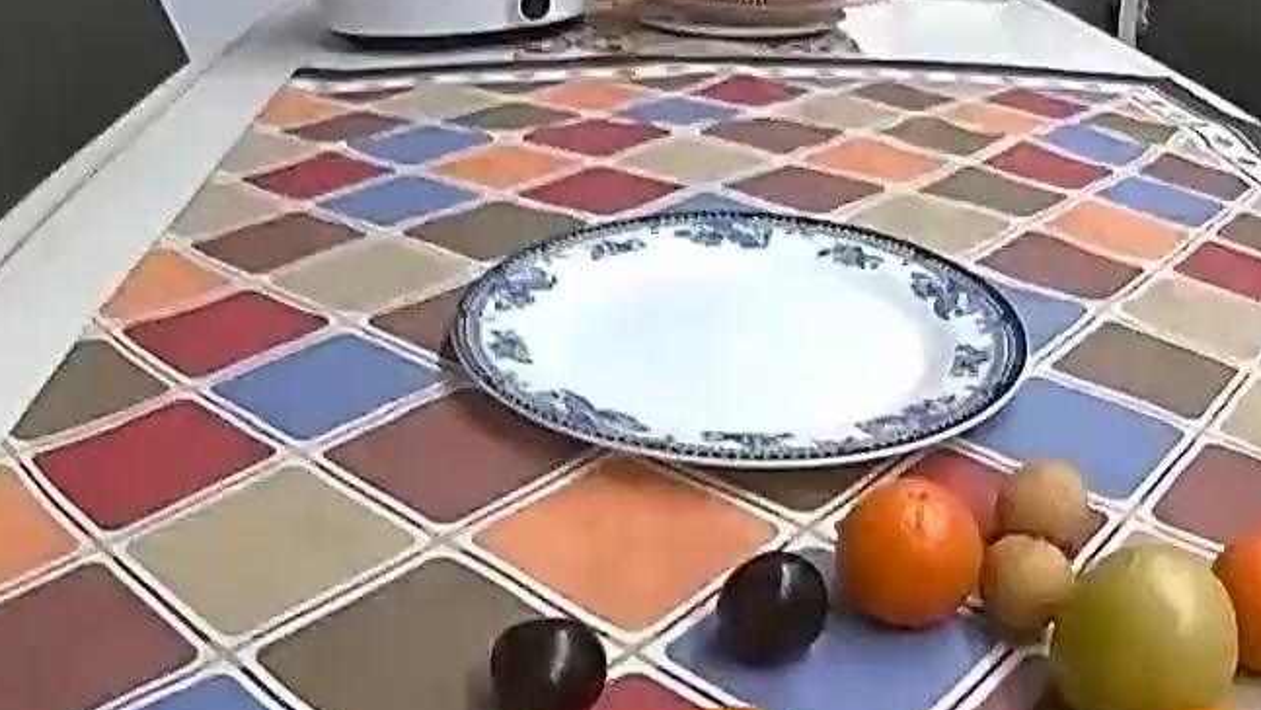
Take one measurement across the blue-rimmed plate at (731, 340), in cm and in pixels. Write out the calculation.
Real size ≈ 21.4 cm
Edges: (457, 318), (1023, 360)
Size in the image = √((1023 - 457)² + (360 - 318)²) = 568 px
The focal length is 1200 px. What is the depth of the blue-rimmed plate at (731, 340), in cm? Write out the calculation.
Depth = focal length × real size / size in the image = 1200 × 21.4 / 568 = 45.2 cm
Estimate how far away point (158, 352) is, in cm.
48.3
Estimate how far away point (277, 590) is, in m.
0.340
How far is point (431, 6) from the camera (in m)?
0.914
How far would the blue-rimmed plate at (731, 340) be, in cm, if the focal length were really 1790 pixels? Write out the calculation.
Depth = focal length × real size / size in the image = 1790 × 21.4 / 568 = 67.4 cm
